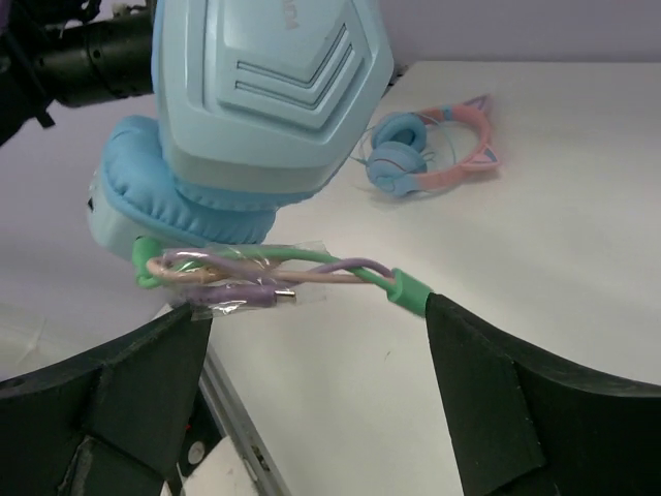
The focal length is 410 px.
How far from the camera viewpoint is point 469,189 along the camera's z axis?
0.565 m

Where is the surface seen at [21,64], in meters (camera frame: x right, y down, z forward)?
(-0.222, -0.133, 0.288)

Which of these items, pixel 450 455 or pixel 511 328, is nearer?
pixel 450 455

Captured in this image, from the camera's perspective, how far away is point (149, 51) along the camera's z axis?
28.8cm

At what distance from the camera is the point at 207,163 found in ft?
0.444

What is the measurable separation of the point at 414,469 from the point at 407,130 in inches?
18.70

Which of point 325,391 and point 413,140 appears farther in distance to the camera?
point 413,140

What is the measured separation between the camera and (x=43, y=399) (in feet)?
0.208

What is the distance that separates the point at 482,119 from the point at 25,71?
1.769 feet

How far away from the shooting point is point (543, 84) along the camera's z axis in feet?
1.980

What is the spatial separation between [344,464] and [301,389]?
11.7cm

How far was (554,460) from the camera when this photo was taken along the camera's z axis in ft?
0.211

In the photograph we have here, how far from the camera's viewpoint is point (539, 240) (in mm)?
462

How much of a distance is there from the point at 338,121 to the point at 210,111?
0.044 meters

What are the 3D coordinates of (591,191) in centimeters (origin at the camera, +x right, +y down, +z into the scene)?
(29.5, -6.8, 46.0)

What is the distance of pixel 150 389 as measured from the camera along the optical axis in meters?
0.098

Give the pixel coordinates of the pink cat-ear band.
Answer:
[423,155]

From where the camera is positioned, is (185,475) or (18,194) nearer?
(185,475)
